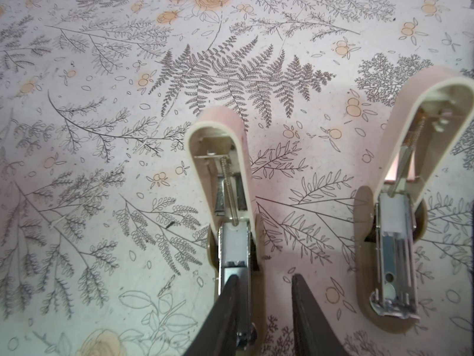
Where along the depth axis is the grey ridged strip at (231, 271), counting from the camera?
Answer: 3.9 in
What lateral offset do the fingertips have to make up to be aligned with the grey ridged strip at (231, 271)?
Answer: left 0.6 in
